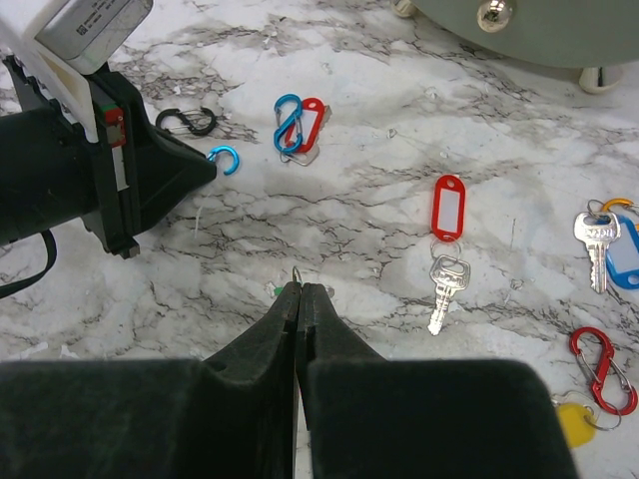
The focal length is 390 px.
* **the silver key at [597, 237]/the red tag at [314, 110] closer to camera:** The silver key.
* **straight-line distance the red tag at [314, 110] to the red clip at [606, 356]:** 25.5 cm.
* **breadth of the red-tagged key at [446, 225]:** 2.2 cm.
* **the red clip at [606, 356] depth:** 23.1 cm.
